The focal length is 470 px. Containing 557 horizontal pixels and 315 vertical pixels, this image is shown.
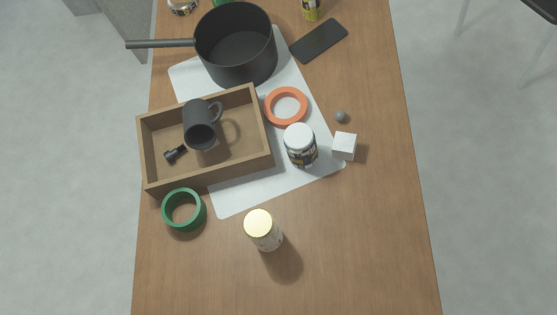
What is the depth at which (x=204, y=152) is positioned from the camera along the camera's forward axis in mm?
1162

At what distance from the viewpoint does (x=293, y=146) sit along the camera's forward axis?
100.8 centimetres

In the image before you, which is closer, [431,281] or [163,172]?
[431,281]

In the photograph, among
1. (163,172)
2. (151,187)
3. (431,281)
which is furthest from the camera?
(163,172)

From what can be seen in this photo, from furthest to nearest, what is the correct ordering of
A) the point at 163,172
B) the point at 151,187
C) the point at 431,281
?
the point at 163,172, the point at 151,187, the point at 431,281

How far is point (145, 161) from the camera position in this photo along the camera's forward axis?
109.9 centimetres

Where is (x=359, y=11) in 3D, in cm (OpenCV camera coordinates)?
(21.8, -39.3, 126.5)

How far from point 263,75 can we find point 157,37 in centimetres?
36.3

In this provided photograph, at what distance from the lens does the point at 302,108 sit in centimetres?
114.4

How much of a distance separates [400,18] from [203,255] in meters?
1.72

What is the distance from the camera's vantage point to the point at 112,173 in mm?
2211

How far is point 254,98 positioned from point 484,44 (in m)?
1.51

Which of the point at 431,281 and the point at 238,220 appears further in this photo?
the point at 238,220

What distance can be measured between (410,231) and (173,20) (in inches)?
34.71

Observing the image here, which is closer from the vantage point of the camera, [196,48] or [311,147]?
[311,147]

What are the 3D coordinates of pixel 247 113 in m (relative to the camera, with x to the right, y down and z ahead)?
(-0.079, -0.110, 1.188)

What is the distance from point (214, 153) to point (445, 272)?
112.0cm

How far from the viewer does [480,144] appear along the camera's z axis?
1.98 meters

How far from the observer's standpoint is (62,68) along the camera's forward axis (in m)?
2.52

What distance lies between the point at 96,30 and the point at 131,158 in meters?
0.85

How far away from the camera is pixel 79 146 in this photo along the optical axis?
7.553ft

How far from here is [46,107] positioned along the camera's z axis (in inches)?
95.79

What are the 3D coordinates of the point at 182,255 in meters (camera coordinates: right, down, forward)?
(-0.219, 0.223, 1.068)
